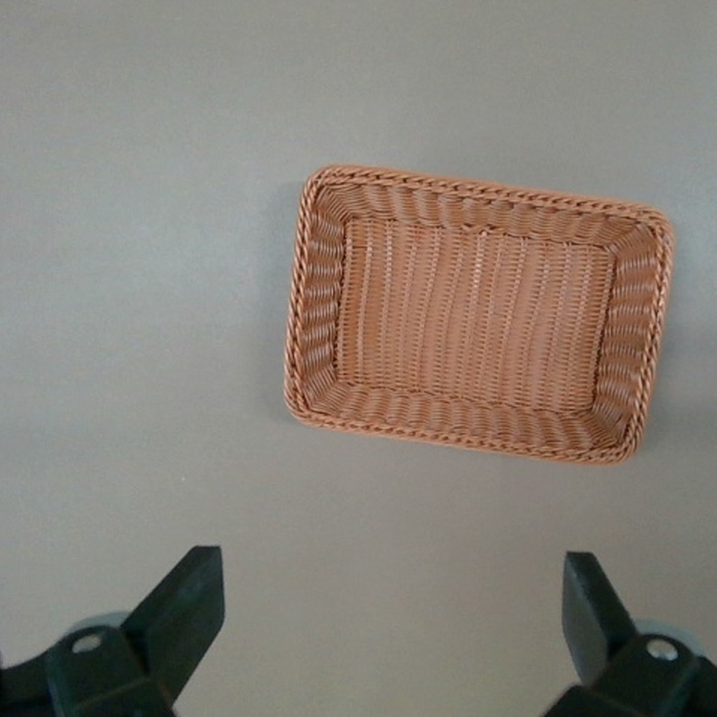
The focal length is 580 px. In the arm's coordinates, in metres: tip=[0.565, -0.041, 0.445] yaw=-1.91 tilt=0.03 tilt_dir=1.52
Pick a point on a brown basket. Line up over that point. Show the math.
Brown basket: at (308, 298)
Where the gripper would land: (434, 383)
Offset right in the picture: about -0.116 m
Offset up in the picture: about 0.091 m
Picture right, in the arm's axes = (cos(yaw), sin(yaw)) = (cos(-1.91), sin(-1.91)) = (-0.333, -0.943)
Picture up, in the arm's axes = (-sin(yaw), cos(yaw)) = (0.943, -0.333)
Move = offset right * picture right + offset up * picture up = -0.116 * (-0.333, -0.943) + 0.091 * (0.943, -0.333) = (0.124, 0.079) m
Goal = tip + move = (0.565, -0.041) + (0.124, 0.079) = (0.689, 0.038) m
Length of the move = sqrt(0.124^2 + 0.079^2) = 0.147 m
Lined up before moving (within 0.02 m)? 0.147 >= 0.02, so no
